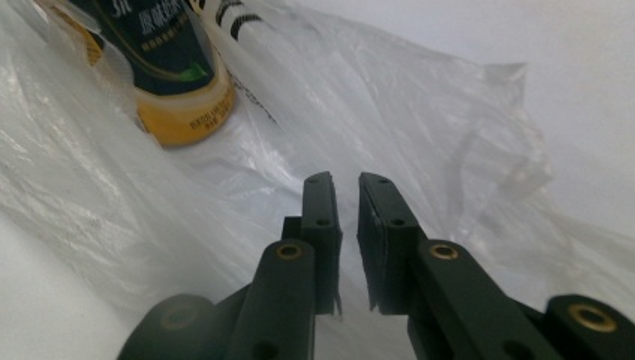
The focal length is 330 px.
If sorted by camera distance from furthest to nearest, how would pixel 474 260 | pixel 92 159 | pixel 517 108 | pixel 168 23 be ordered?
pixel 517 108, pixel 92 159, pixel 168 23, pixel 474 260

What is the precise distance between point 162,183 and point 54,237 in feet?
0.181

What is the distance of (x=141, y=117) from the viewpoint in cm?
14.8

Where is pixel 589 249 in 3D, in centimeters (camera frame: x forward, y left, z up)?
(13.8, -11.6, -3.0)

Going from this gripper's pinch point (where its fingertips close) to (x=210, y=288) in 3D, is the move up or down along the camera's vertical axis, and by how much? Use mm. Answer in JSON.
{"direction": "down", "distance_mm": 37}

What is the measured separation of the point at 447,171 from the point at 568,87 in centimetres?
9.8

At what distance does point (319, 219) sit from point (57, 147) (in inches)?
5.97

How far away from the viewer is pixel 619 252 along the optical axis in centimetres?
14.3

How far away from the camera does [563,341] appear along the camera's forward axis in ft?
0.175

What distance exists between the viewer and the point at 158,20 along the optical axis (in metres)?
0.123

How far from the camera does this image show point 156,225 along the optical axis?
0.461ft

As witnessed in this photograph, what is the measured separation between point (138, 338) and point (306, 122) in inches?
5.45

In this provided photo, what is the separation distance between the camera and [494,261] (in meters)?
0.138

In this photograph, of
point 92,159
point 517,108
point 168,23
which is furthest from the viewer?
point 517,108

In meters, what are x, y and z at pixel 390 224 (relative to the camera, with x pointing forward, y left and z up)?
(0.075, -0.017, -0.010)

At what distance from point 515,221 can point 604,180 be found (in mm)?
54

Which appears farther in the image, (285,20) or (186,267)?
(285,20)

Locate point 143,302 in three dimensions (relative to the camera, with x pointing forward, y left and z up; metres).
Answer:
(0.131, 0.070, -0.049)

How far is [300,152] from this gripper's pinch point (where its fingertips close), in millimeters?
64

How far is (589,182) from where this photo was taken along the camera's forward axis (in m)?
0.160

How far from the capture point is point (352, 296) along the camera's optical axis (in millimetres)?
129

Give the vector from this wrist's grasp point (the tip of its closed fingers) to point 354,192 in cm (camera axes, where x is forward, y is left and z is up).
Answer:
(5.1, -1.0, 0.0)

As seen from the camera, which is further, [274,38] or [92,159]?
[274,38]

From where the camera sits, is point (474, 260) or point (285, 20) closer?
point (474, 260)

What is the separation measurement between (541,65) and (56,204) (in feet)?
0.910

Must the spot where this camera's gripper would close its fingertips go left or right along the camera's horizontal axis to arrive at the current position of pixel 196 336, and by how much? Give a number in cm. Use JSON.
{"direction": "left", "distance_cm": 2.8}

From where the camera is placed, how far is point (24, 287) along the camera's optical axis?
0.150m
